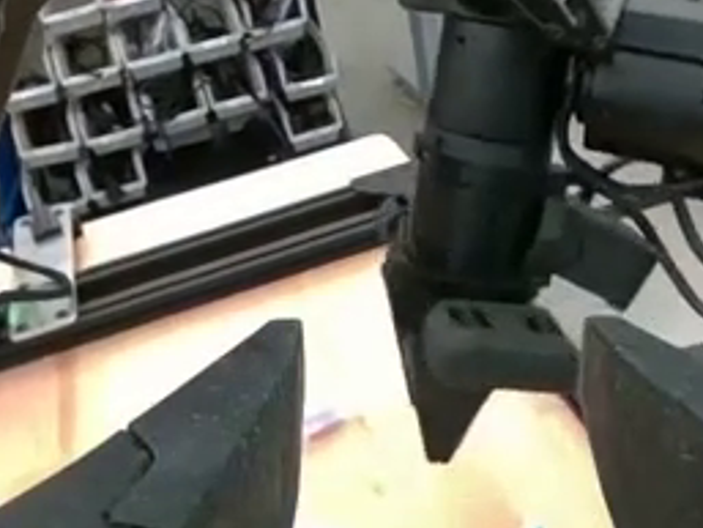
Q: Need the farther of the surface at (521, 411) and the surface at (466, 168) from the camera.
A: The surface at (521, 411)
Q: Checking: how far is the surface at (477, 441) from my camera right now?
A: 524 mm
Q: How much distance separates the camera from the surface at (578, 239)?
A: 392 mm
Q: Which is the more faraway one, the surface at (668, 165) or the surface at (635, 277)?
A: The surface at (635, 277)
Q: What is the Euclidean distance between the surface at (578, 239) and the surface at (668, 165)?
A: 56 mm
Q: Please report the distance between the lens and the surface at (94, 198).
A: 2272 mm
